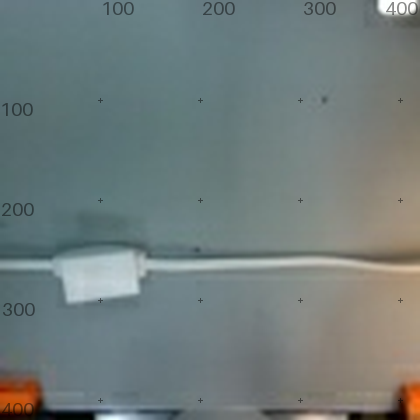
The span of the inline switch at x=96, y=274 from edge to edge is thirty-three millimetres.
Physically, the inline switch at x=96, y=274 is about fifty millimetres in length.
